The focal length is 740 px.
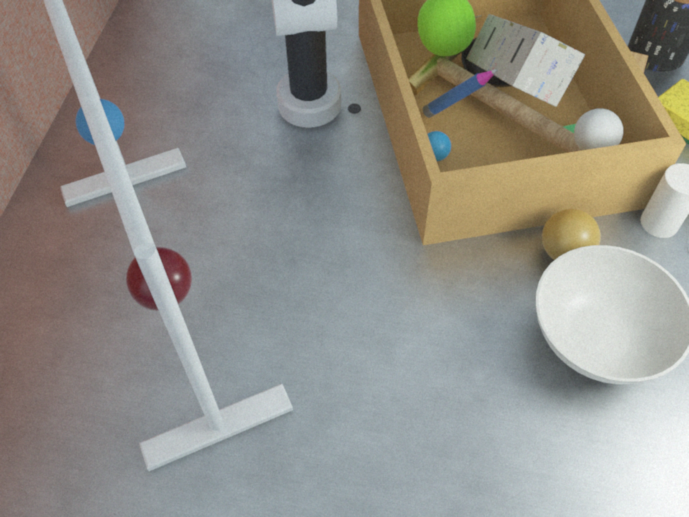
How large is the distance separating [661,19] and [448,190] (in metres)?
0.443

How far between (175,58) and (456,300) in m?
0.571

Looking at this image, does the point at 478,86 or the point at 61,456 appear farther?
the point at 478,86

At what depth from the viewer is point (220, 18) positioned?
115.7 cm

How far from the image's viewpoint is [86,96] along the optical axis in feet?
1.894

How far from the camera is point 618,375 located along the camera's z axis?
80.1cm

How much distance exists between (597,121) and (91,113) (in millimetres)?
588

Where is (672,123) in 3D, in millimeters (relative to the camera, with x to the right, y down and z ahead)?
(383, -158, 863)

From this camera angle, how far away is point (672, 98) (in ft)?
3.291

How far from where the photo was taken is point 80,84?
585 mm

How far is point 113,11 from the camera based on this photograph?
1.168 metres

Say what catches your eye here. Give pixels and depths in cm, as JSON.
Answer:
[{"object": "hammer", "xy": [493, 100], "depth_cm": 99.6}, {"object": "box", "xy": [525, 58], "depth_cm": 86.9}]

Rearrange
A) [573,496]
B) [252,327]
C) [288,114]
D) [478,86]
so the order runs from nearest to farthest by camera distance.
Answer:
[573,496] < [252,327] < [478,86] < [288,114]

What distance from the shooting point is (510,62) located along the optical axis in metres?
0.905

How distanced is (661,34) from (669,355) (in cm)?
48.7

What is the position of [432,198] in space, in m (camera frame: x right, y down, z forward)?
(0.100, -0.068, 0.838)

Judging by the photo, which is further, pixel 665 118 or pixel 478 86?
pixel 478 86

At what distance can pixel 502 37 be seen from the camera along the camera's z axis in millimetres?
957
